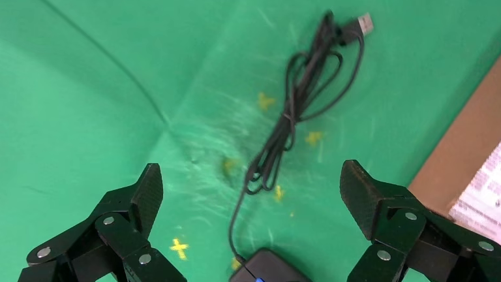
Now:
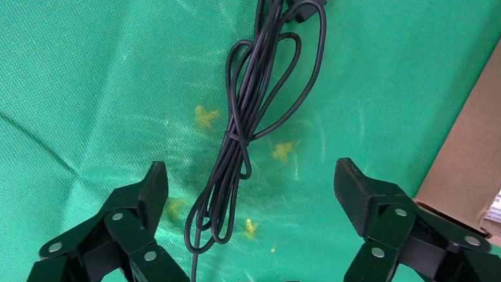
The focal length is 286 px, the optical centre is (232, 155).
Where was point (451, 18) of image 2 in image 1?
[449, 60]
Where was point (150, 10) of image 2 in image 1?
[243, 20]
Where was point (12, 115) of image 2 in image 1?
[136, 76]
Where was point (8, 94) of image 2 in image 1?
[138, 61]
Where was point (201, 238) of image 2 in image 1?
[242, 193]
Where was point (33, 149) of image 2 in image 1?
[143, 102]
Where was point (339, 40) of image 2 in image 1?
[367, 62]
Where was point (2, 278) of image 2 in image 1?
[96, 195]
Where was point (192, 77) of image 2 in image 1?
[261, 71]
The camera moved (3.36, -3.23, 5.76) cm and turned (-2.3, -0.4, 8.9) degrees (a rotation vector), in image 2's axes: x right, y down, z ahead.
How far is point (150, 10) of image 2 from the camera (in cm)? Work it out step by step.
Match in image 1: (243, 20)
Lens distortion: small
Without the rotation = (243, 20) rotated by (2.3, 0.4, -8.9) degrees = (223, 5)
Shift in x = 223 - 150 = 73 px
Pixels from centre = 223 - 232 = -9 px
Depth = (focal length * move right - pixels from centre * move ahead) / shift = (286 * 3.36 - (-9) * 5.76) / 73 = (960.96 - (-51.84)) / 73 = 1012.8 / 73 = 13.9 cm
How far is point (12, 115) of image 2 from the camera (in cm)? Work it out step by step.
Match in image 1: (136, 76)
Lens distortion: small
Without the rotation = (136, 76) rotated by (2.3, 0.4, -8.9) degrees = (125, 80)
Shift in x = 125 - 12 = 113 px
Pixels from centre = 125 - 232 = -107 px
Depth = (focal length * move right - pixels from centre * move ahead) / shift = (286 * 3.36 - (-107) * 5.76) / 113 = (960.96 - (-616.32)) / 113 = 1577.28 / 113 = 14.0 cm
